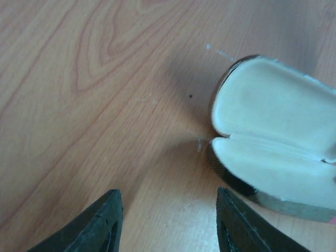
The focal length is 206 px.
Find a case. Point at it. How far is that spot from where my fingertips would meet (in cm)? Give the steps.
Where the fingertips would meet: at (169, 201), depth ≈ 9.5 cm
Case: at (273, 131), depth ≈ 17.0 cm
Ahead = object depth - fingertip depth = 17.0 - 9.5 = 7.5 cm
Right of the fingertips ≈ 8.7 cm
Down from the fingertips ≈ -3.1 cm
Straight-line distance = √(ahead² + right² + down²) = √(7.5² + 8.7² + (-3.1)²) = 11.9 cm
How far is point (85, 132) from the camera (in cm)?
11.8
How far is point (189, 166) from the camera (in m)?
0.140
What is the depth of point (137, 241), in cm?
11.3
